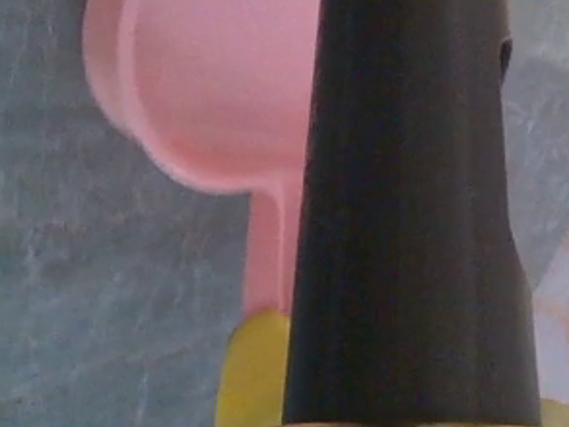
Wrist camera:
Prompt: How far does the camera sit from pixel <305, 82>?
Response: about 9.9 inches

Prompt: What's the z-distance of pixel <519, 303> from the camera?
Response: about 2.8 inches

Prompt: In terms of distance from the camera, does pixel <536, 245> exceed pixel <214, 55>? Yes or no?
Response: yes

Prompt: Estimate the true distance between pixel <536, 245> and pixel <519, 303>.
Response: about 18.6 inches

